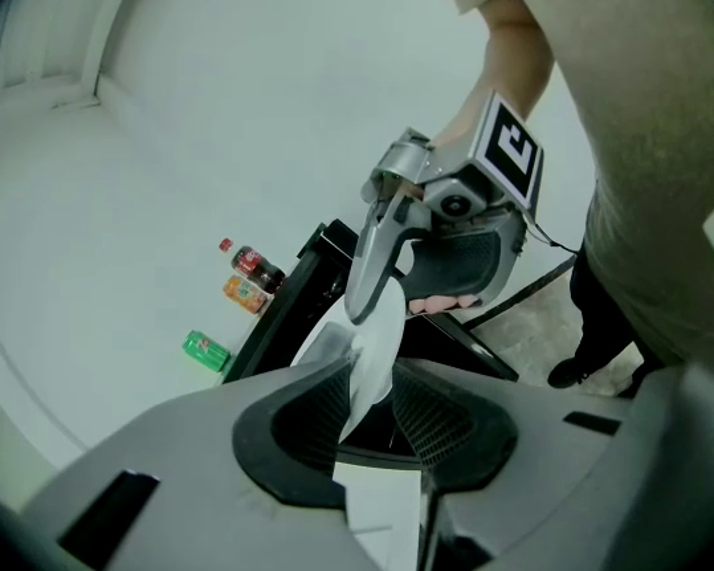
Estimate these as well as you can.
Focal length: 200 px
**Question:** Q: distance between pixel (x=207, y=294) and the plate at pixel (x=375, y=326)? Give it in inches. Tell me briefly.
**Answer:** It comes to 27 in.

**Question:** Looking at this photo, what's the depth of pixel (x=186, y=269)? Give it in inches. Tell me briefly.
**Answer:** 23 in.

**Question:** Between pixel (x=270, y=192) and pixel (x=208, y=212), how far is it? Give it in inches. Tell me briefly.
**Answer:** I get 12 in.

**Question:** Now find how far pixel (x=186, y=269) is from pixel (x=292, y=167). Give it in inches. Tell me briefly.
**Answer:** Best guess: 21 in.

